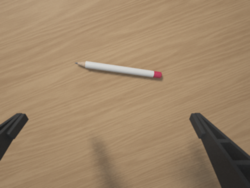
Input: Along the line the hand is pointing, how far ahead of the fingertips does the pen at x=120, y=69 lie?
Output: That'd be 0.069 metres.
